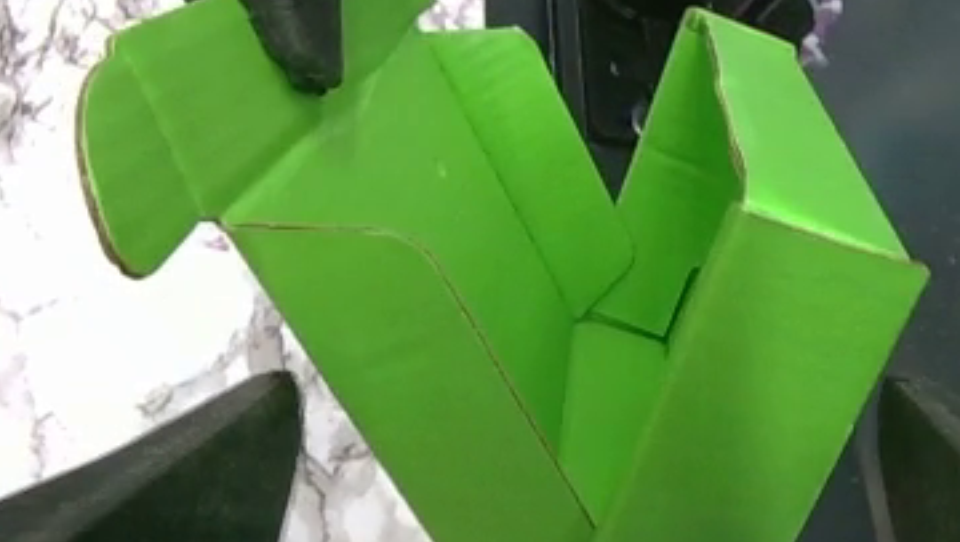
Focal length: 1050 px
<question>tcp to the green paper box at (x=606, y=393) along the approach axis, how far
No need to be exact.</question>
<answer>4 cm</answer>
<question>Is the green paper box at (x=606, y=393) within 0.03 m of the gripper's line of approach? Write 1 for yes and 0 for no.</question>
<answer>0</answer>
